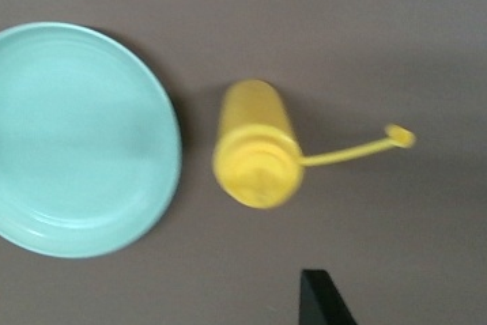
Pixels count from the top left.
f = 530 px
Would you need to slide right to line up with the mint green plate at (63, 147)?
no
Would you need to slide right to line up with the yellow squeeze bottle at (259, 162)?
yes
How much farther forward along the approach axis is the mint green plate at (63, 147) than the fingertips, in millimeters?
Approx. 281 millimeters.
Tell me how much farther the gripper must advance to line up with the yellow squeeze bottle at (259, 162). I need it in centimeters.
Looks like 11.5 centimeters.
